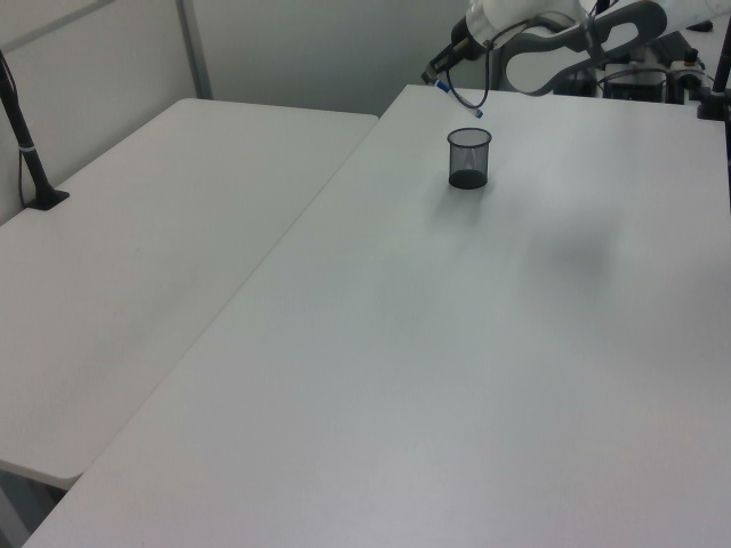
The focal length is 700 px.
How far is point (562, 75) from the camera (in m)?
1.07
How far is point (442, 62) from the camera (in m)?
1.27
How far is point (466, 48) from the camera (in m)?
1.23
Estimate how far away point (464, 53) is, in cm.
124.3
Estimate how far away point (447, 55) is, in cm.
126.8
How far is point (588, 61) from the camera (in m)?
1.03
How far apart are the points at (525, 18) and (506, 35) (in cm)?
5.3
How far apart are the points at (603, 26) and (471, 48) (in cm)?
28.5
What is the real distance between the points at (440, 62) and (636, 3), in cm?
38.9
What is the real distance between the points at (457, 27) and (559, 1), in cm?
20.2
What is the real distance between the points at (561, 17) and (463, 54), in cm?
19.7
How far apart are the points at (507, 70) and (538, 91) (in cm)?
6.0
